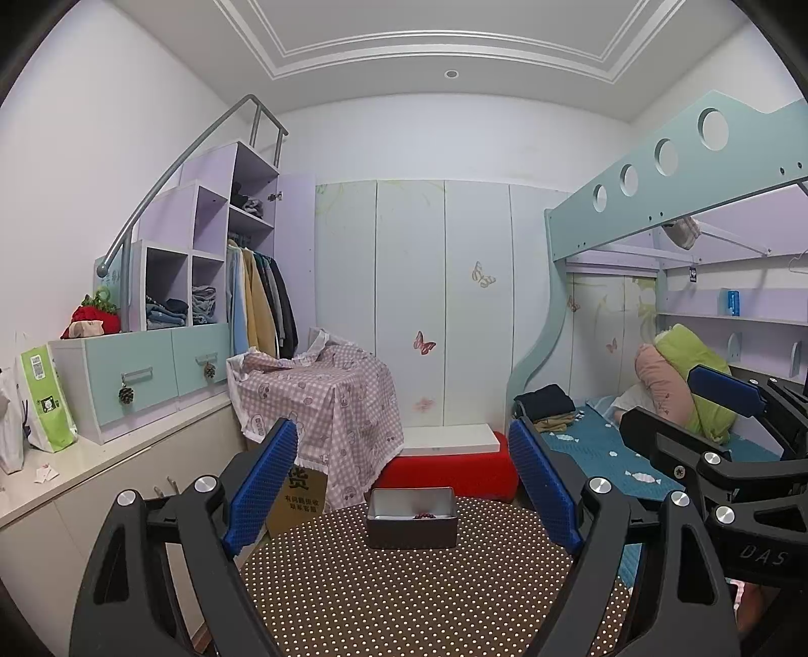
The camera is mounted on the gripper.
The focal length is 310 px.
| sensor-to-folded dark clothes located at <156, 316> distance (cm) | 80.6 |
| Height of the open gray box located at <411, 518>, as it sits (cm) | 6.8 |
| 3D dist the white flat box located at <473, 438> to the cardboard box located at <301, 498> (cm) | 95.4 |
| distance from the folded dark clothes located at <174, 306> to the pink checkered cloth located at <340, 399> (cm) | 73.6 |
